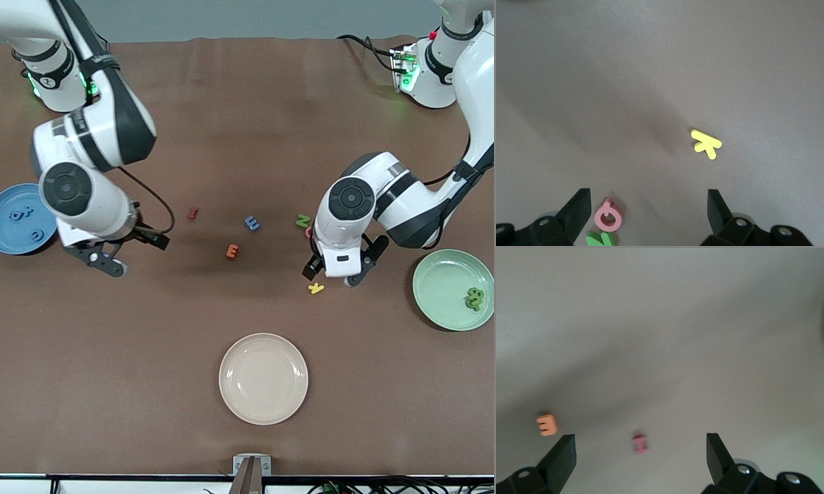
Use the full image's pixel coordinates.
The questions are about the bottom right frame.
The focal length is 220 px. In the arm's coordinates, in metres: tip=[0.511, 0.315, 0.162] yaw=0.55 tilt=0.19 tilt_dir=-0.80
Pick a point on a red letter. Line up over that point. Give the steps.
Red letter: pixel (639, 443)
Spot straight below the gripper: (641, 363)
Offset right in the image ≈ -0.007 m
Offset up in the image ≈ -0.132 m
Image right, in the arm's axes = (cos(yaw), sin(yaw)) = (cos(0.55), sin(0.55)) = (0.853, 0.523)
Image up, in the arm's axes = (-sin(yaw), cos(yaw)) = (-0.523, 0.853)
Move = offset right × image right + offset up × image up = -0.007 × (0.853, 0.523) + (-0.132) × (-0.523, 0.853) = (0.063, -0.116) m
New position = tip + move = (0.511, 0.315) + (0.063, -0.116) = (0.574, 0.199) m
Distance to move = √(0.063² + (-0.116)²) = 0.132 m
Lined up already (within 0.02 m)? 0.132 ≥ 0.02, so no
